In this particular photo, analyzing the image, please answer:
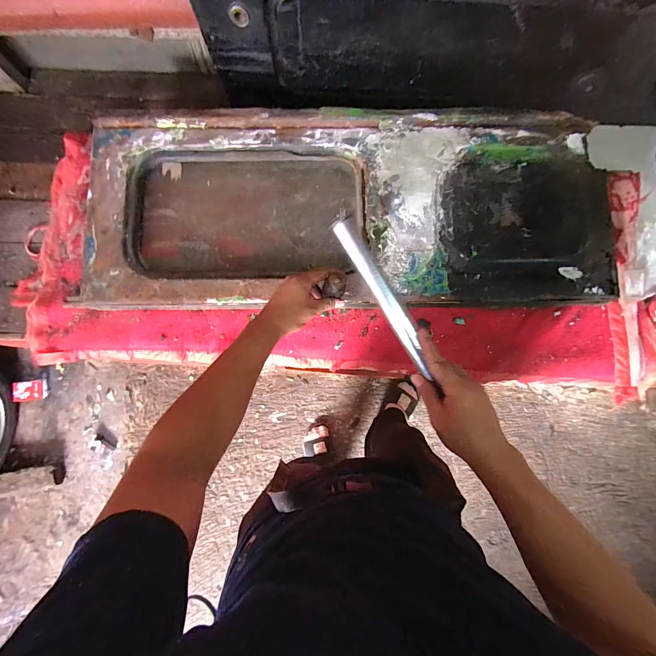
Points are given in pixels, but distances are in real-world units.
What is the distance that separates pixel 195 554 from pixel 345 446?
25.46 inches

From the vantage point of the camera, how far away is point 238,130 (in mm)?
667

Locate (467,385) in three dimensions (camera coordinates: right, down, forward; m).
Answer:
(0.159, 0.065, 0.386)

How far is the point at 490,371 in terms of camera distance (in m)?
0.668

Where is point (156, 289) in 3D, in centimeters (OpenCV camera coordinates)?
(-31.5, -7.2, 62.6)

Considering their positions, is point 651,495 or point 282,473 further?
point 651,495

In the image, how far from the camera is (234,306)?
2.102 ft

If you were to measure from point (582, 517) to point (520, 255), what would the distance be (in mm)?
1147

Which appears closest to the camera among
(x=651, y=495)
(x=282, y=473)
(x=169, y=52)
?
(x=282, y=473)

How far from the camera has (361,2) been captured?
0.530 meters

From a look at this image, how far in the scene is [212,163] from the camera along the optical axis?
2.198 ft

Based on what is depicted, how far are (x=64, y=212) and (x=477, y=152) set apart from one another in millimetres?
846

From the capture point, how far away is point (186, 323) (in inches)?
26.77

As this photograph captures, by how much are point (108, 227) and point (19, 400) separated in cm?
118.6

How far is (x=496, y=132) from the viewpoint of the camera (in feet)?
2.205

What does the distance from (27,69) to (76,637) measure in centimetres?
109.1

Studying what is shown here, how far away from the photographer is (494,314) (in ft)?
2.205

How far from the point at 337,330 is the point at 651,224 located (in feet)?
2.217

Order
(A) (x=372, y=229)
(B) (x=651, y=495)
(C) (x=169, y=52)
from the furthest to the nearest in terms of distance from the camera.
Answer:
(B) (x=651, y=495) > (C) (x=169, y=52) > (A) (x=372, y=229)

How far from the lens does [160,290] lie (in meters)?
0.627

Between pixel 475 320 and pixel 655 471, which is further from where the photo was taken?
pixel 655 471

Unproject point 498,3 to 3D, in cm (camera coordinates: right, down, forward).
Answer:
(26.4, -50.1, 52.5)

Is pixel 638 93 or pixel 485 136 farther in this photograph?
pixel 638 93
